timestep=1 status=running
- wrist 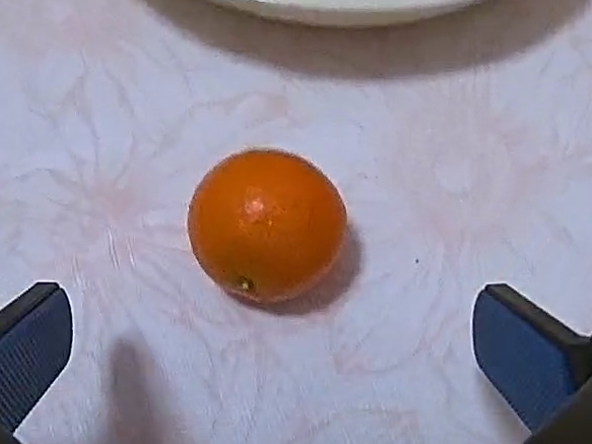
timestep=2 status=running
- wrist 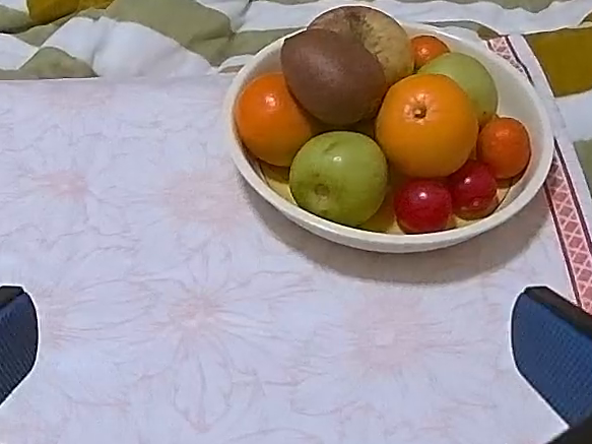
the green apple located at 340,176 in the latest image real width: 2.1 inches
